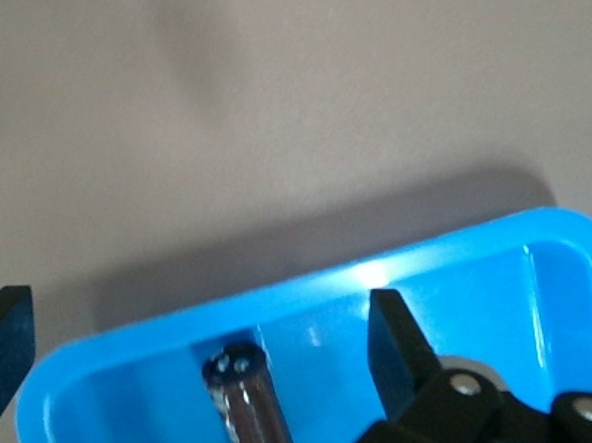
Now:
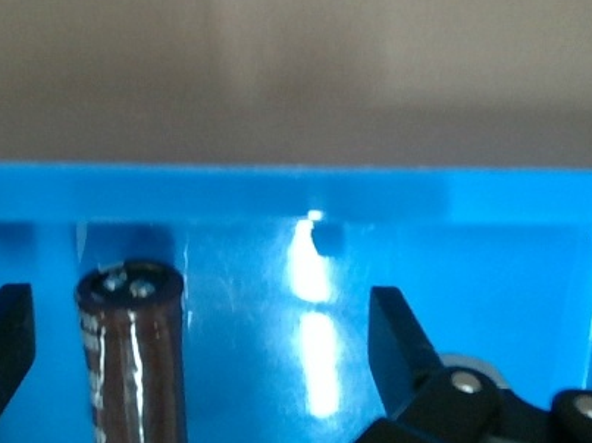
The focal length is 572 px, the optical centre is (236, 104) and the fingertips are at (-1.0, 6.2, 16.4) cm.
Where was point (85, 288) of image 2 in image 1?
[207, 373]
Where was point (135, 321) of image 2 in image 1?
[244, 388]
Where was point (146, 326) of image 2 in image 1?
[251, 388]
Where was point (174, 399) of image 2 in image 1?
[279, 425]
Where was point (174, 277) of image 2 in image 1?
[258, 352]
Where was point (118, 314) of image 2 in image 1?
[232, 386]
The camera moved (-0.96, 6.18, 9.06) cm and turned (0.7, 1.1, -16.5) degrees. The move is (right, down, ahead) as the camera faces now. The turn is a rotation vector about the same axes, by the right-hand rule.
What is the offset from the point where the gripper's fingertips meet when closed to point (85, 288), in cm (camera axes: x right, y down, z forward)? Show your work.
Same point in image 1: (207, 373)
Lens distortion: small
Corrected for the turn = (207, 373) rotated by (-0.7, -1.1, 16.5) degrees = (119, 361)
Parallax in y = 361 - 288 = 73 px
Pixels from centre = 361 - 104 = 257 px
Depth = (focal length * move down - pixels from centre * move ahead) / parallax = (572 * 6.18 - 257 * 9.06) / 73 = (3534.96 - 2328.42) / 73 = 1206.54 / 73 = 16.5 cm
Right of the camera = (x - centre x) * depth / focal length = (85 - 236) * 16.5 / 572 = -4.4 cm
Down from the camera = (y - centre y) * depth / focal length = (288 - 104) * 16.5 / 572 = 5.3 cm
Offset = (right, down, depth) - fingertips = (-4.4, 5.3, 16.5) - (-1.0, 6.2, 16.4) = (-3.4, -0.9, 0.1) cm
Between the fingers? maybe
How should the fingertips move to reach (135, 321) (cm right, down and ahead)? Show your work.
Same point in image 1: (244, 388)
Lens distortion: small
Corrected for the turn = (244, 388) rotated by (-0.7, -1.1, 16.5) degrees = (151, 386)
Parallax in y = 386 - 321 = 65 px
Pixels from centre = 386 - 104 = 282 px
Depth = (focal length * move down - pixels from centre * move ahead) / parallax = (572 * 6.18 - 282 * 9.06) / 65 = (3534.96 - 2554.92) / 65 = 980.04 / 65 = 15.1 cm
Right of the camera = (x - centre x) * depth / focal length = (135 - 236) * 15.1 / 572 = -2.7 cm
Down from the camera = (y - centre y) * depth / focal length = (321 - 104) * 15.1 / 572 = 5.7 cm
Offset = (right, down, depth) - fingertips = (-2.7, 5.7, 15.1) - (-1.0, 6.2, 16.4) = (-1.7, -0.5, -1.3) cm
Between the fingers? yes
